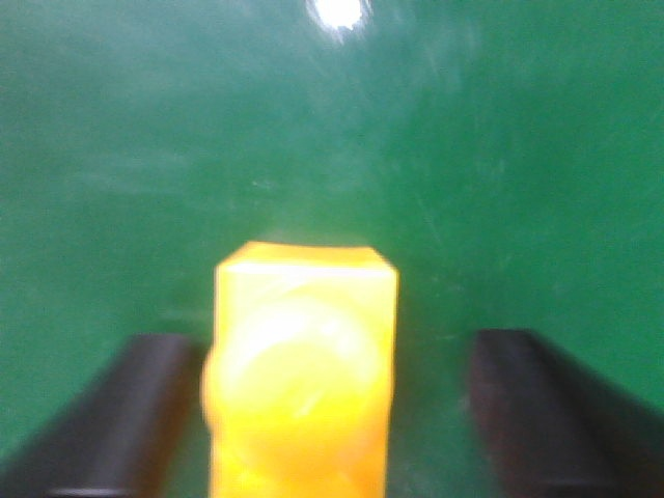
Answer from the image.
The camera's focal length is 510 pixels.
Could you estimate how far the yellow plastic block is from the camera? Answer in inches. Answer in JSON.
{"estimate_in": 4}

